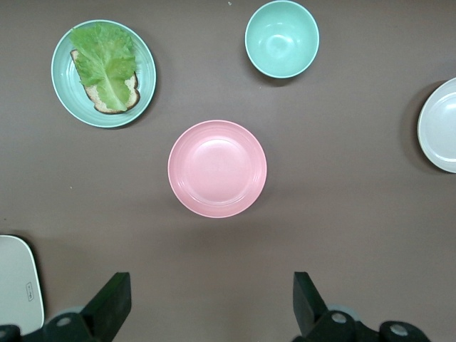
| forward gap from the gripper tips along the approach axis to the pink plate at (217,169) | 41.6 cm |
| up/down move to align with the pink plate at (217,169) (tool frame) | up by 3.6 cm |
